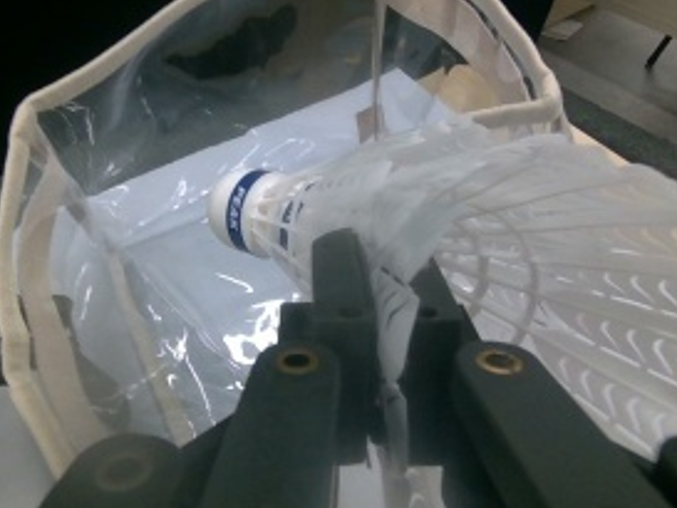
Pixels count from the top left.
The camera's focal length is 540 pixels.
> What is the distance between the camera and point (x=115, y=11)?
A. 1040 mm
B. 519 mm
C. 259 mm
A
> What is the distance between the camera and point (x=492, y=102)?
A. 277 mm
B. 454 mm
A
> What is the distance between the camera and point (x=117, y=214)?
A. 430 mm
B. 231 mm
A
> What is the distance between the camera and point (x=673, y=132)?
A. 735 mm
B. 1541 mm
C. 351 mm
B
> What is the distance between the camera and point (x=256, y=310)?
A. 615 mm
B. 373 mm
B
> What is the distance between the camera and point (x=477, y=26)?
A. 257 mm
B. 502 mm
A
